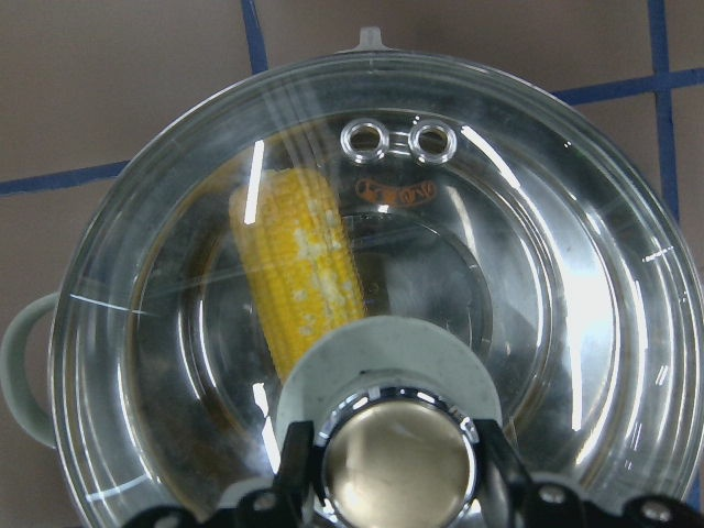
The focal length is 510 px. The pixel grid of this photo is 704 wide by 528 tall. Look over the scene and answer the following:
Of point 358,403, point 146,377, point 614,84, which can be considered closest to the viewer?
point 358,403

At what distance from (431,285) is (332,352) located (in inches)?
5.24

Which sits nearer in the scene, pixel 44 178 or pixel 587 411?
pixel 587 411

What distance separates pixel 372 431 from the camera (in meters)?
0.129

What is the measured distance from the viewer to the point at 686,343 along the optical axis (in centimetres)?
19.5

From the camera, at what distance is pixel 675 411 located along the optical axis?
0.198 metres

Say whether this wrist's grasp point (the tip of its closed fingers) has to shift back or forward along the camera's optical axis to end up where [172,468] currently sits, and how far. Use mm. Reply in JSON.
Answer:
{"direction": "forward", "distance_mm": 49}

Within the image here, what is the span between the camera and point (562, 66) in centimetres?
30.8

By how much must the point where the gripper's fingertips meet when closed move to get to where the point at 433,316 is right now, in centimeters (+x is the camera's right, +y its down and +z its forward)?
(3.2, -2.9, 12.2)

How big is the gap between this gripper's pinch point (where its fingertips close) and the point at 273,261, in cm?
10.1

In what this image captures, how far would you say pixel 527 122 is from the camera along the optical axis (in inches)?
7.49

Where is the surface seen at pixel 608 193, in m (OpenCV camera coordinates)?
(0.096, -0.027, 0.192)

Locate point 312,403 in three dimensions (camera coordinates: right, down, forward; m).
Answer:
(-0.012, 0.041, 0.149)

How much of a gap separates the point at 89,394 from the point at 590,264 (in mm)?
204

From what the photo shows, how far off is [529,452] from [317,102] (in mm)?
184

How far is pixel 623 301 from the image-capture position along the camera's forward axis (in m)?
0.207

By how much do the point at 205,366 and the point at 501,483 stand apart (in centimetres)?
14.3

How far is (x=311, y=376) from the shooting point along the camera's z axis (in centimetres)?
15.1

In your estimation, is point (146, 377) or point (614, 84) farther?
point (614, 84)

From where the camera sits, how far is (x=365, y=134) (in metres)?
0.198

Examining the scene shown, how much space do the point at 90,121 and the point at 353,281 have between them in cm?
20.4

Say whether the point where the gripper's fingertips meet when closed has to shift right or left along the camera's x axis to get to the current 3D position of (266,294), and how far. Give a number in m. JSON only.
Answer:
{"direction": "left", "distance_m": 0.051}

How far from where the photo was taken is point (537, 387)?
24.4 centimetres

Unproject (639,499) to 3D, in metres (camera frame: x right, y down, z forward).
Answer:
(0.060, 0.049, 0.106)

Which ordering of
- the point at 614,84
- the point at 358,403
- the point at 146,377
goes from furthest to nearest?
the point at 614,84, the point at 146,377, the point at 358,403

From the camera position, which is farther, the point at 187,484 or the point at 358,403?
the point at 187,484

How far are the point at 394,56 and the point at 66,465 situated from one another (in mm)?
193
